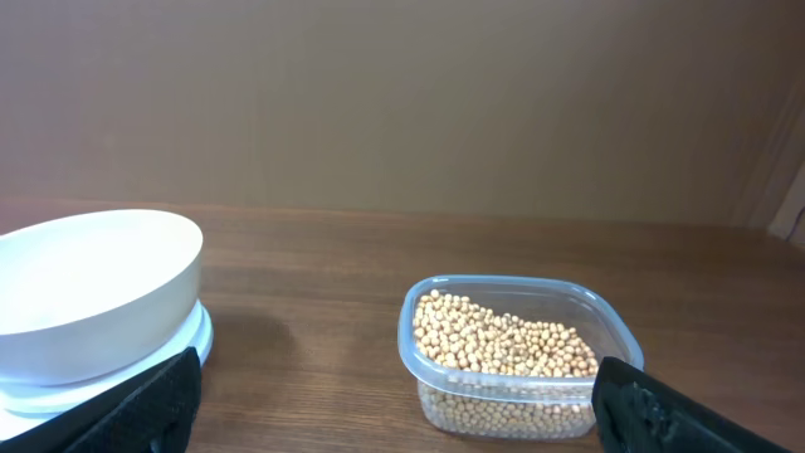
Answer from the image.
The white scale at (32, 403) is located 29.9 cm from the end effector's fingertips.
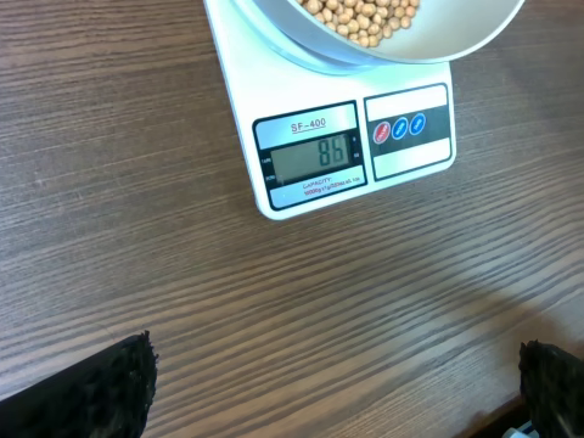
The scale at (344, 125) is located 17.8 cm from the end effector's fingertips.
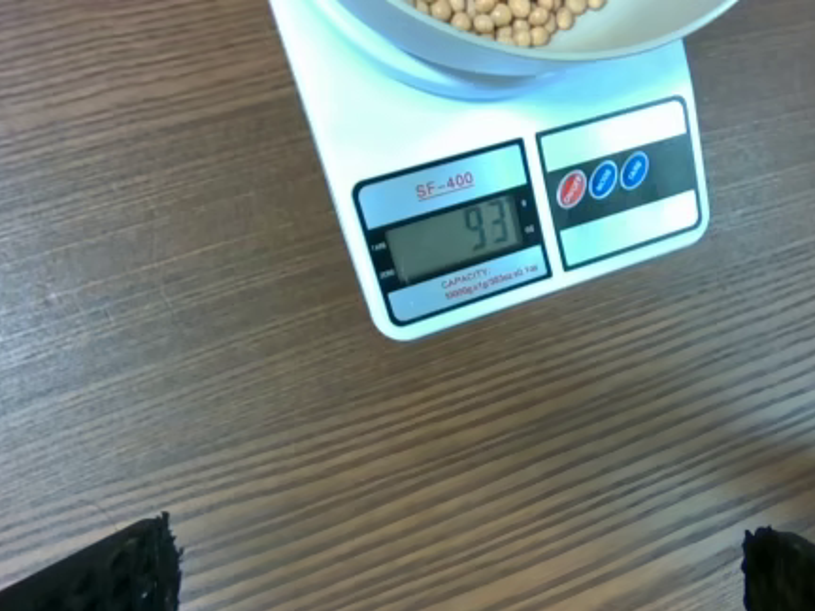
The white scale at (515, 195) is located 16.8 cm from the end effector's fingertips.
